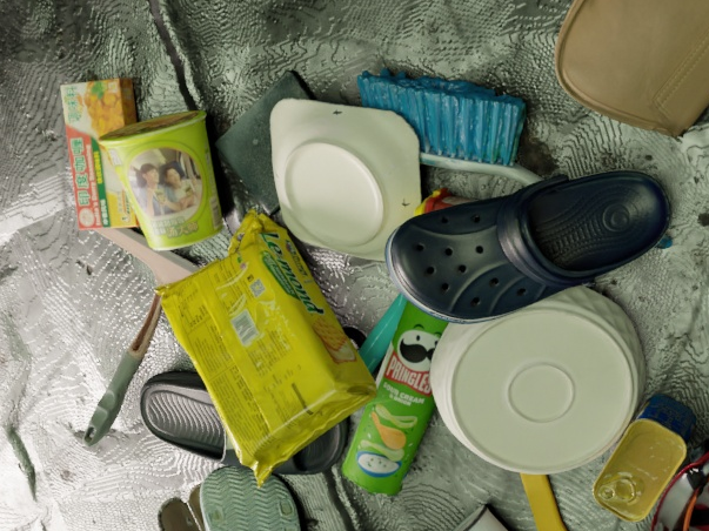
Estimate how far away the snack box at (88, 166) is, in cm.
116.2
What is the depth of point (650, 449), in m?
0.990
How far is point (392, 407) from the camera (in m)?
1.061
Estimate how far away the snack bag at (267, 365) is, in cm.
109.4
